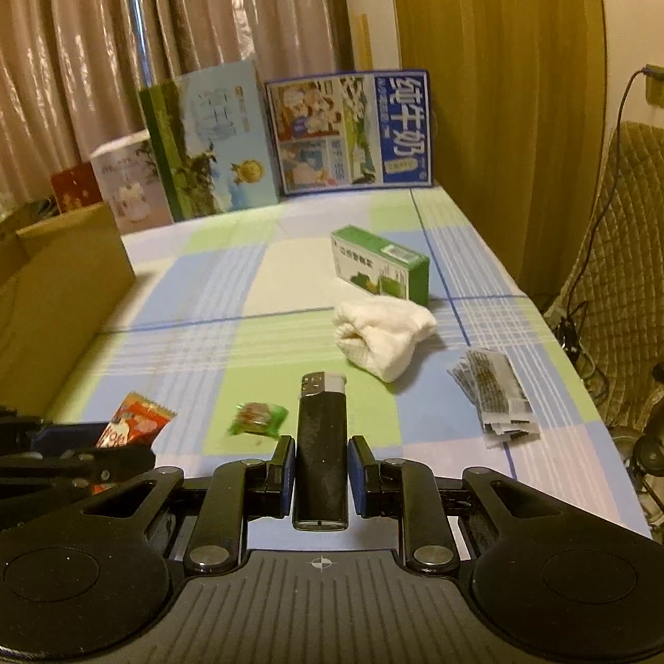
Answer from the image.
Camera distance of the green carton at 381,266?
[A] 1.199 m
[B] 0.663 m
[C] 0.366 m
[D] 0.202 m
C
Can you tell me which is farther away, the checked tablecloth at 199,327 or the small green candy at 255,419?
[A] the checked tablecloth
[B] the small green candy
A
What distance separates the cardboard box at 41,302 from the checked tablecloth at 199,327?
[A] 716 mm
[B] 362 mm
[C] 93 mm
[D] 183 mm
D
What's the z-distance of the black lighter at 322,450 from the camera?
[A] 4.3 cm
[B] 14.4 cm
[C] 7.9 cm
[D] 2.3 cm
B
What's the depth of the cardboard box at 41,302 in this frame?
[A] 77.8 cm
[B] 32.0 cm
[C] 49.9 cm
B
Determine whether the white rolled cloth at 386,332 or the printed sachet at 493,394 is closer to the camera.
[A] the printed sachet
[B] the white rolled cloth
A
